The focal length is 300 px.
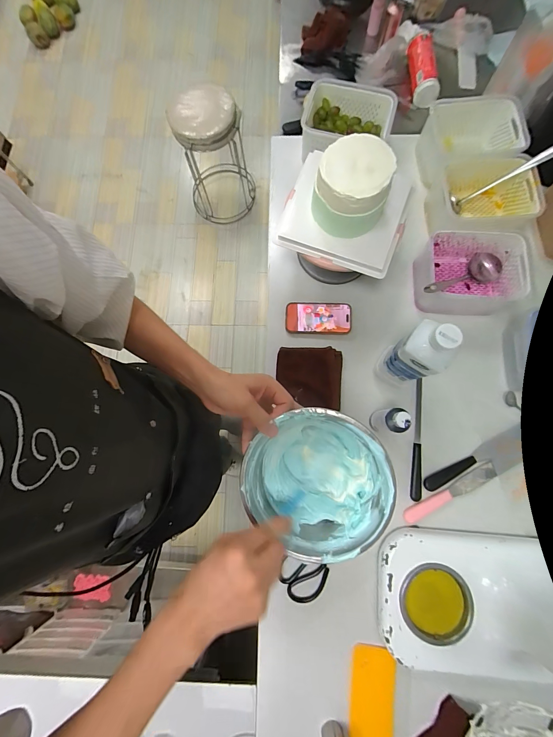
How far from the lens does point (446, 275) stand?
70.0 centimetres

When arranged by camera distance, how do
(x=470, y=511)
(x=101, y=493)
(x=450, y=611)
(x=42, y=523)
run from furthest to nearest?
(x=470, y=511), (x=450, y=611), (x=101, y=493), (x=42, y=523)

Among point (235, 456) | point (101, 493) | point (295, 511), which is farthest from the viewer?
point (235, 456)

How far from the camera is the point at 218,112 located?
3.893 ft

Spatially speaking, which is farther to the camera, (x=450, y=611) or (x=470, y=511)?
(x=470, y=511)

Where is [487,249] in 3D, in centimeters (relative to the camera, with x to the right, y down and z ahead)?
(46.9, -26.5, 65.9)

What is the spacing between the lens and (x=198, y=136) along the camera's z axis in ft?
3.881

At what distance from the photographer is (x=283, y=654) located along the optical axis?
58.2 centimetres

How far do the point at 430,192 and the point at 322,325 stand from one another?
42.7 centimetres

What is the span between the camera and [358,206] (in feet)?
1.620

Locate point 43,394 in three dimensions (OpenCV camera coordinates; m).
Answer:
(-0.188, 0.021, 0.239)

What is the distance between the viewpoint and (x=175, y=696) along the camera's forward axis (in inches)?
22.10

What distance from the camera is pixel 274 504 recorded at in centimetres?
42.6

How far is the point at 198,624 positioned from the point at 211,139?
1.480 meters

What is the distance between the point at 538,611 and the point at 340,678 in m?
0.370

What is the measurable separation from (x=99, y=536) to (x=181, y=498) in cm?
14.7

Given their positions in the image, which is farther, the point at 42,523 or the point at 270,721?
the point at 270,721

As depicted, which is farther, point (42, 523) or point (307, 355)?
point (307, 355)

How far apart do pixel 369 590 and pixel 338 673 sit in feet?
0.503

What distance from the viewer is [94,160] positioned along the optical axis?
1722 millimetres

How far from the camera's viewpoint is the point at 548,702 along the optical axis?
0.456 m

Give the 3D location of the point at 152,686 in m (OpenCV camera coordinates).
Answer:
(-0.112, 0.288, 0.268)

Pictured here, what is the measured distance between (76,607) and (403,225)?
5.293ft
